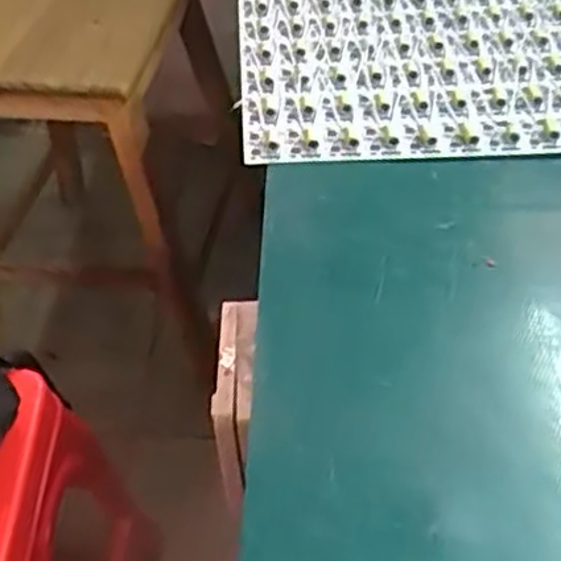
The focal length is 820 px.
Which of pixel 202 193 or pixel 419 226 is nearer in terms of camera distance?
pixel 419 226

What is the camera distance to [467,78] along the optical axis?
1.689 ft

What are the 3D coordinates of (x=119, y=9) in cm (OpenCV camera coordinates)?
(-22.5, -37.6, 115.1)

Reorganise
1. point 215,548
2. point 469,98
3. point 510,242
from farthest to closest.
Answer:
point 215,548, point 469,98, point 510,242

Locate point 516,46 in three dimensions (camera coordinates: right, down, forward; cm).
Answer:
(15.1, -14.9, 53.9)

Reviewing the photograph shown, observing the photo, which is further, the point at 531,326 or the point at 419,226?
the point at 419,226

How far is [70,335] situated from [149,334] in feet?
0.446

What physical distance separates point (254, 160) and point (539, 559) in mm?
262

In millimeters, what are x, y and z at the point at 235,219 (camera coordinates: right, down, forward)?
(-85, -112, 1538)

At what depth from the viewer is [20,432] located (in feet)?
2.373

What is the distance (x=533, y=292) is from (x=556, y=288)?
0.038 feet

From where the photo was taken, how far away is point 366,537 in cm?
29.6

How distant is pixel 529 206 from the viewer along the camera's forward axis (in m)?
0.434

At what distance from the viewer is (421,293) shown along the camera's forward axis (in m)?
0.390

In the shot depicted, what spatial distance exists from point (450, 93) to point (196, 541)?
2.902ft

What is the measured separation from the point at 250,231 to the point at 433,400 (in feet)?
3.928

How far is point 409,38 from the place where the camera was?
0.552 metres

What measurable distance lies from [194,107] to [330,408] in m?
1.313

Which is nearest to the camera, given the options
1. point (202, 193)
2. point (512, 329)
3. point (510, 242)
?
point (512, 329)

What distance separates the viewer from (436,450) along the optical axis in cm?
32.4

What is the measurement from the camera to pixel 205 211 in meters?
1.565

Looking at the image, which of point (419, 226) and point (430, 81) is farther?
point (430, 81)

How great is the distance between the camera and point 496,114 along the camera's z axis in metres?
0.486
